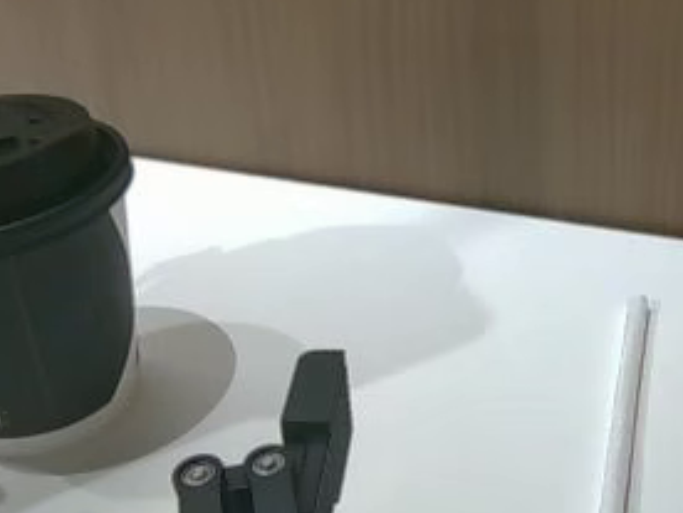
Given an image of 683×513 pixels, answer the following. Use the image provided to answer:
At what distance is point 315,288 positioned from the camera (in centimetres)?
44.8

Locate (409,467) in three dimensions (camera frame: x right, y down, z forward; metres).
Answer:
(0.024, 0.072, 0.343)

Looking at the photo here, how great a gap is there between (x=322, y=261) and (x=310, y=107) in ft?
0.29

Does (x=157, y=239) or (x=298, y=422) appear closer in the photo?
(x=298, y=422)

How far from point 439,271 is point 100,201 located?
0.18 meters

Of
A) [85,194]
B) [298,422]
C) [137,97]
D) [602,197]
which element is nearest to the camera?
[298,422]

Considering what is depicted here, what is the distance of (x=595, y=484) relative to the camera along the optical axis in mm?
327

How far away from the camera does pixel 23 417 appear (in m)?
0.35

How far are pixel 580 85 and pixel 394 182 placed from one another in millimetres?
118

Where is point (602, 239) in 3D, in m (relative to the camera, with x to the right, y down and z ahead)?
(0.126, -0.008, 0.460)

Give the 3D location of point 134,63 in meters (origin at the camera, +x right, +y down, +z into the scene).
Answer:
(-0.110, -0.105, 0.543)

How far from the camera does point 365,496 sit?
334 mm

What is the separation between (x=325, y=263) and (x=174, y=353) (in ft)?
0.28

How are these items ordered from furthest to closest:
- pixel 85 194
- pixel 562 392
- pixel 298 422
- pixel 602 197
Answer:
pixel 602 197, pixel 562 392, pixel 85 194, pixel 298 422

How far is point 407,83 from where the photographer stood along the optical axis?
1.548ft

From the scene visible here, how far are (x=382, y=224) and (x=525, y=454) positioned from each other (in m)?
0.18

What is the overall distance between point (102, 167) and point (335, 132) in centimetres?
19.3

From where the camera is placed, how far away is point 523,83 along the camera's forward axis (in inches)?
17.43

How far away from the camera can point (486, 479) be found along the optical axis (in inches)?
13.17

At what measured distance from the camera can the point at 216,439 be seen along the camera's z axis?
0.36m

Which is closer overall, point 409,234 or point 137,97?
point 409,234

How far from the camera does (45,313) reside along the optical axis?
33.1 centimetres
